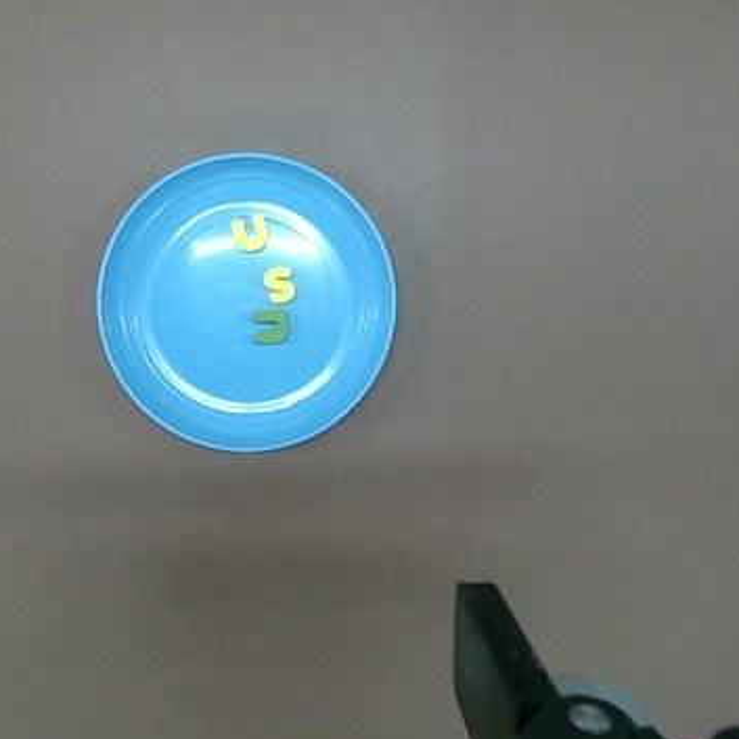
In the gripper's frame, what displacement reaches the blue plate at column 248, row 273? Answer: left: 0.2 inches; up: 1.6 inches; forward: 15.6 inches
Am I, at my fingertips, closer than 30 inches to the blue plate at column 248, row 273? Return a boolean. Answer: true
